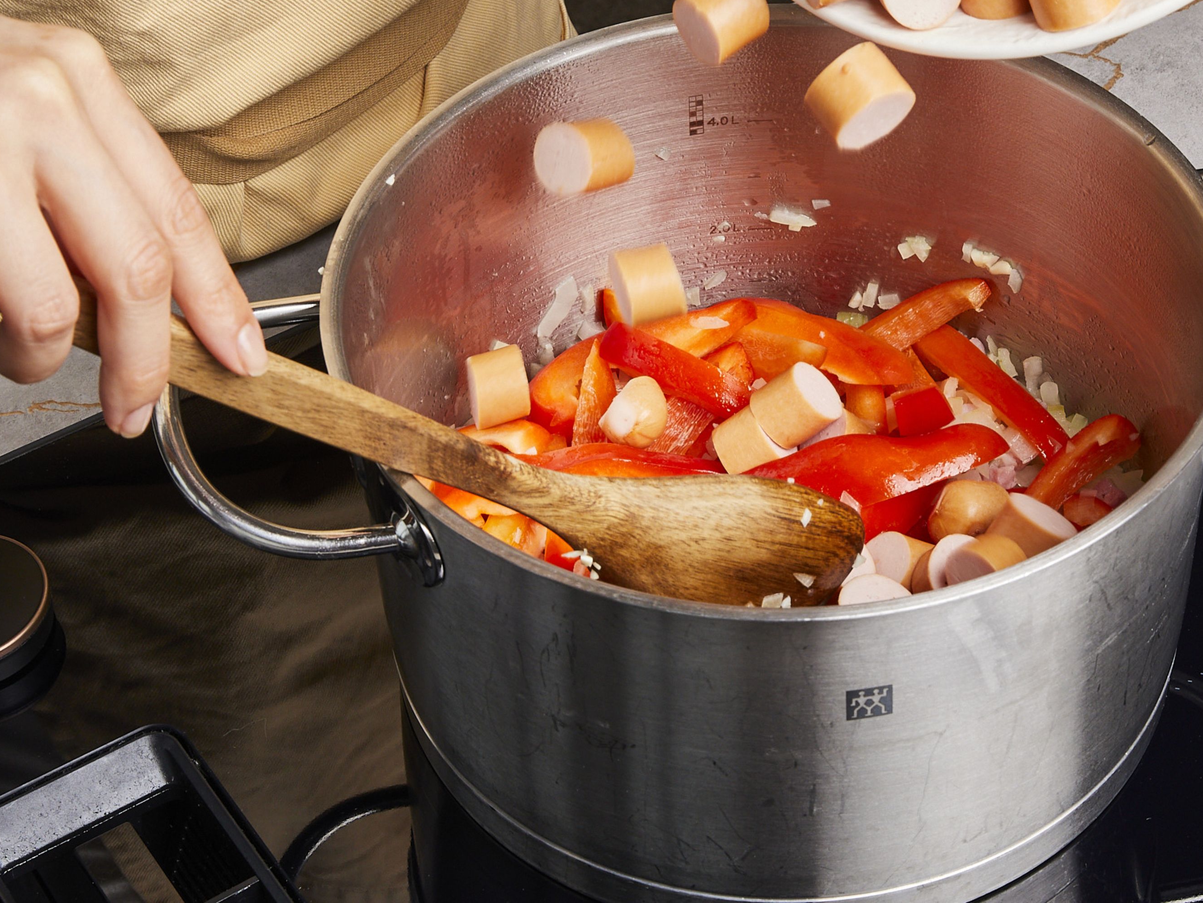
Question: the depth at the wooden spoon? Use millimeters. Tell me briefly.
Answer: 584 millimetres, roughly.

Question: quick q: point 106,530 under 500 millimetres from the cam? Return a boolean.
Answer: false

Question: Compute the depth of point 31,569 in camera coordinates. Use millimeters. Tell me briefly.
Answer: Close to 664 millimetres.

Question: what is distance of point 637,299 to the camera
Use millimeters. Tell me briefly.
Answer: The depth is 727 millimetres.

Question: What depth does the camera see point 528,170 at? Use millimeters. Tell me briefly.
Answer: 708 millimetres or so.

Question: Work out how far the wooden spoon at 574,507 is from point 106,530. Use millimeters. Tell me briefly.
Answer: I'd say 180 millimetres.

